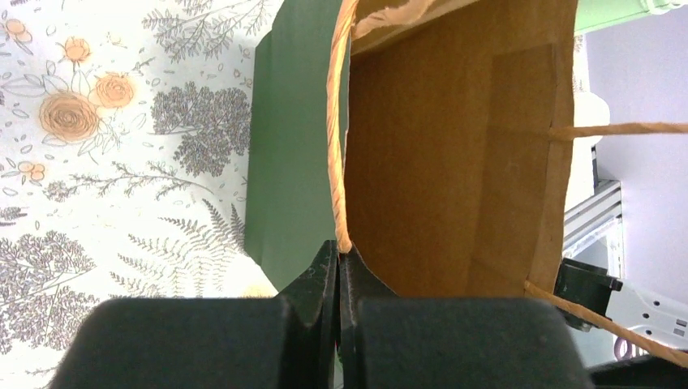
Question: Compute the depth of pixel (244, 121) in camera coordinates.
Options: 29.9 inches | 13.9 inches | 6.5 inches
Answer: 13.9 inches

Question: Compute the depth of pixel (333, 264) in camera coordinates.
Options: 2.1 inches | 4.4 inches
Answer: 4.4 inches

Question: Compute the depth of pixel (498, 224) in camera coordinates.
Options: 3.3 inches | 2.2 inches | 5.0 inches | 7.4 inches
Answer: 7.4 inches

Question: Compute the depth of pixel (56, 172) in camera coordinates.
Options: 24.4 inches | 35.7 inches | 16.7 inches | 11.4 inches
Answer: 11.4 inches

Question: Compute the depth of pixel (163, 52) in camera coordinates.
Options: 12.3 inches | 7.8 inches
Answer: 12.3 inches

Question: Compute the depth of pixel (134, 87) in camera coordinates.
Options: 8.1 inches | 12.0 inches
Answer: 12.0 inches

